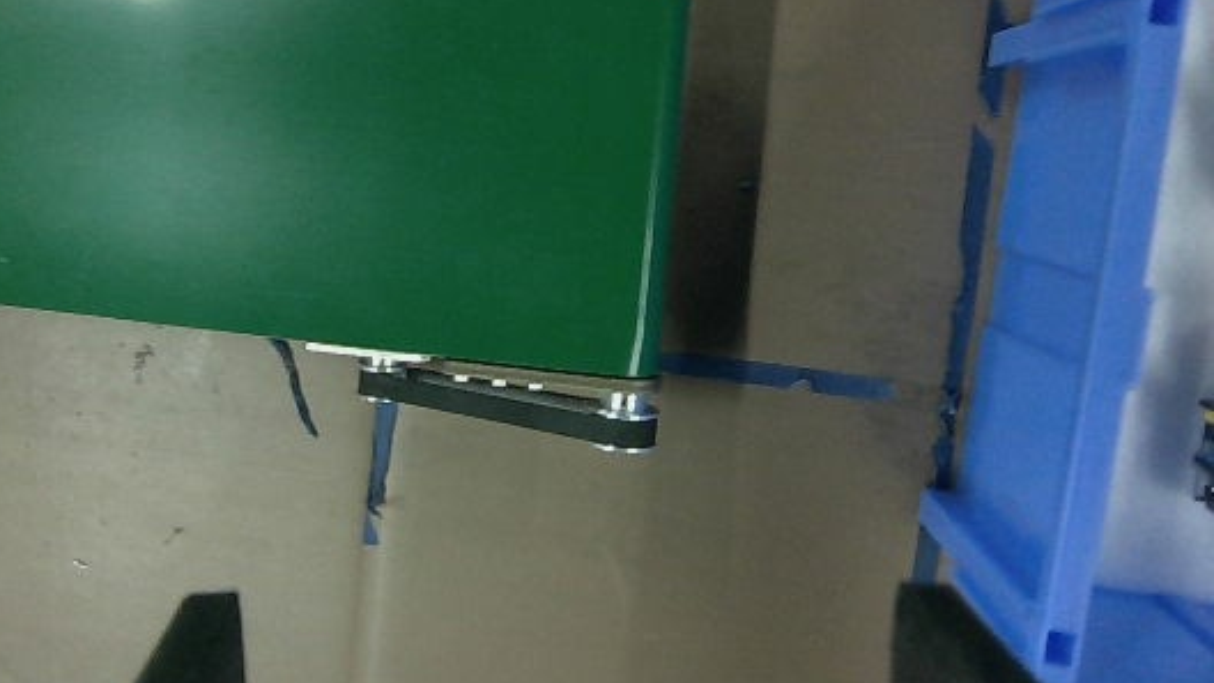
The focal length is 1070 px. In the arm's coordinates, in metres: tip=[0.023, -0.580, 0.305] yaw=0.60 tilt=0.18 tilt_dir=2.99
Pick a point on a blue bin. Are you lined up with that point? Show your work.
Blue bin: pixel (1022, 520)
Where the gripper would land: (604, 389)
Gap right in the picture ≈ 0.141 m
Gap up in the picture ≈ -0.045 m
Picture right, in the arm's axes = (cos(yaw), sin(yaw)) = (cos(0.60), sin(0.60)) = (0.825, 0.565)
Picture up, in the arm's axes = (-sin(yaw), cos(yaw)) = (-0.565, 0.825)
Move = gap right × picture right + gap up × picture up = 0.141 × (0.825, 0.565) + (-0.045) × (-0.565, 0.825) = (0.142, 0.043) m
Target = tip + move = (0.023, -0.580) + (0.142, 0.043) = (0.165, -0.537) m
Length of the move = √(0.142² + 0.043²) = 0.148 m
Lined up (within 0.02 m)? 0.148 ≥ 0.02, so no
